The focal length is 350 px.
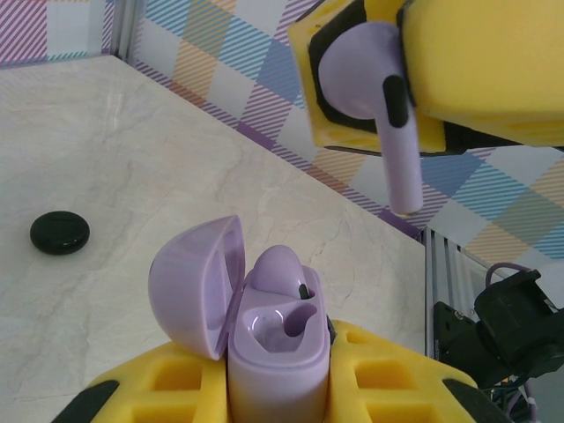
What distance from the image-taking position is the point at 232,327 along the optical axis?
71 mm

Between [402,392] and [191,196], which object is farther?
[191,196]

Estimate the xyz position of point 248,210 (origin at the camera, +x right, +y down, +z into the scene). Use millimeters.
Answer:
(-41, -4, 498)

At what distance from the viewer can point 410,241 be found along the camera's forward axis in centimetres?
62.6

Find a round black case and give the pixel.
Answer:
(59, 234)

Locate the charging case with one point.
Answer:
[275, 347]

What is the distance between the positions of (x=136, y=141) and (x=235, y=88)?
27.5cm

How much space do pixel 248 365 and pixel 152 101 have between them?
24.79 inches

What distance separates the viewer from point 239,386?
6.3 cm

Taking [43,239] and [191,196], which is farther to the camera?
[191,196]

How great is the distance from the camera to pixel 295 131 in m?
0.702

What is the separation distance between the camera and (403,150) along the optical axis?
55 millimetres

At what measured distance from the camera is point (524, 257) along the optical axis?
2.160 ft

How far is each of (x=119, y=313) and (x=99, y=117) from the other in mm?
330

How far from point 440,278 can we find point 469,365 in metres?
0.196

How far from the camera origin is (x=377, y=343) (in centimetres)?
7.3

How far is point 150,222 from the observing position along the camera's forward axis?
0.405 metres

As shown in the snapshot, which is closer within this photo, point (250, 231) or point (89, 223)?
point (89, 223)

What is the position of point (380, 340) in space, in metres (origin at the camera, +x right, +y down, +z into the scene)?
(0.022, 0.027, 0.074)
